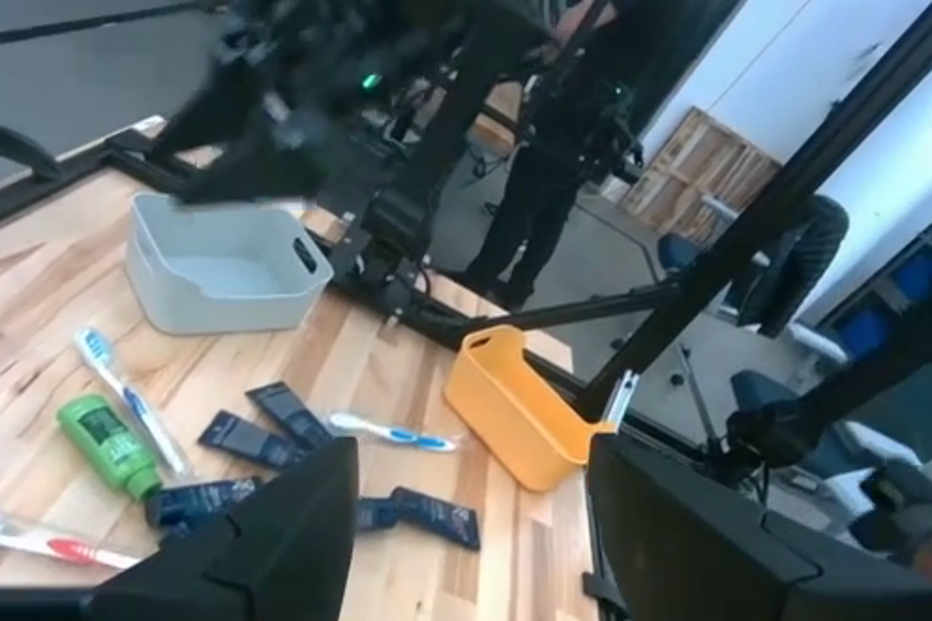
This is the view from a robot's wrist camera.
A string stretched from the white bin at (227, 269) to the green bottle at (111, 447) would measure 0.315 metres.
